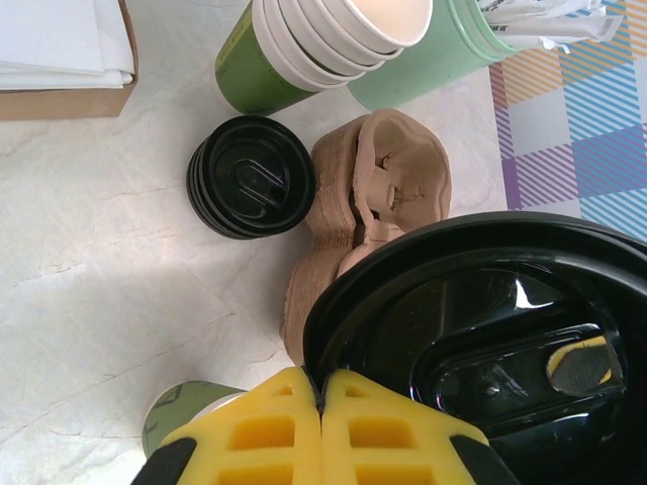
1. Can you tell me whether the surface at [433, 401] or the surface at [370, 440] is closer to the camera?
It's the surface at [370, 440].
2. i need the depth for the surface at [165, 256]
Its depth is about 12 inches.
3. Find the distance between the surface at [165, 256] and the surface at [433, 401].
roughly 10 inches
